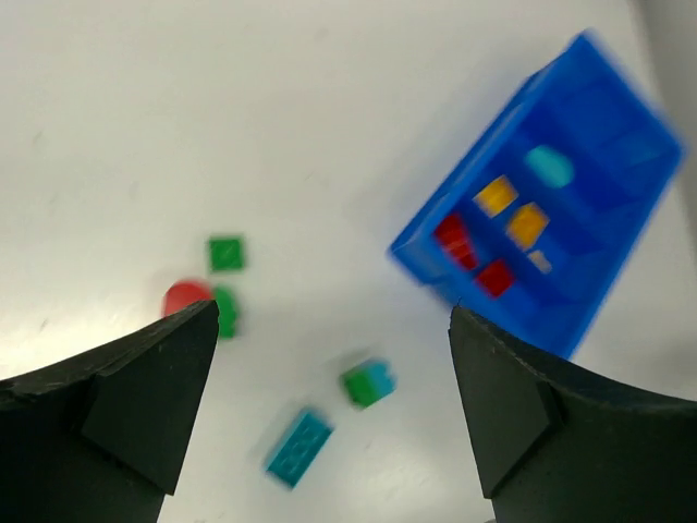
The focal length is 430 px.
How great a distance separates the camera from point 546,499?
79 millimetres

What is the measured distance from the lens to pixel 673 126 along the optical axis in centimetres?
66.9

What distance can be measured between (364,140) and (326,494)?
36.4 cm

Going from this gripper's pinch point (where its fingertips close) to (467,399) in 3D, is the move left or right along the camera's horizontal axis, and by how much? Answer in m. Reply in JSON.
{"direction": "right", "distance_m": 0.041}

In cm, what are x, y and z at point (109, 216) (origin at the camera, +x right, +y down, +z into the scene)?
(-21.3, -4.4, 37.8)

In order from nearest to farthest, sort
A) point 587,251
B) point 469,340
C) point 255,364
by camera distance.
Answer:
point 469,340 < point 255,364 < point 587,251

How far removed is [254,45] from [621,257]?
1.480 feet

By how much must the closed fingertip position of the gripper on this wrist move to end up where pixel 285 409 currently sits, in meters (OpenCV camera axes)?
(-0.053, 0.119, 0.253)

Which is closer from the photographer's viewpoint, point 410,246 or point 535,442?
point 535,442

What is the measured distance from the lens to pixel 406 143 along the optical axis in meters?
0.49

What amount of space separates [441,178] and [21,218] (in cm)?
41.4

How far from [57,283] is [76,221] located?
0.183ft

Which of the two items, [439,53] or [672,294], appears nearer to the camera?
[439,53]

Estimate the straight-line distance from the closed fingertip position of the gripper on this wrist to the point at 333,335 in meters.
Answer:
0.28

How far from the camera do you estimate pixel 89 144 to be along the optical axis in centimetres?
38.2

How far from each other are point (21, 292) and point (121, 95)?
0.645 ft

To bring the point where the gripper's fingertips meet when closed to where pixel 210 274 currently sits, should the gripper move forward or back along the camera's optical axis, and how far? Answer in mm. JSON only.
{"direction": "forward", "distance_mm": 249}

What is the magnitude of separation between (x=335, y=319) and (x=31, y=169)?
30.2 centimetres

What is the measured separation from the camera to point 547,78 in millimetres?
459

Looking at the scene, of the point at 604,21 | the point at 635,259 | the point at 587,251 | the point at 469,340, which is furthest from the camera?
the point at 604,21

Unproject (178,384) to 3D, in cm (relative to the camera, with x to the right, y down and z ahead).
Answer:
(-4.7, 3.3, 11.7)

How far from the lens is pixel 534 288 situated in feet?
1.57

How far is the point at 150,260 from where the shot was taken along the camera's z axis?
0.38 metres

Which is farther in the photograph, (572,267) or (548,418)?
(572,267)

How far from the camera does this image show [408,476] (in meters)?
0.43

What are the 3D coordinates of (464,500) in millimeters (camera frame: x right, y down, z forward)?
(122, 248, 447)

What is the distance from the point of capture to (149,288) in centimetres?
38.0
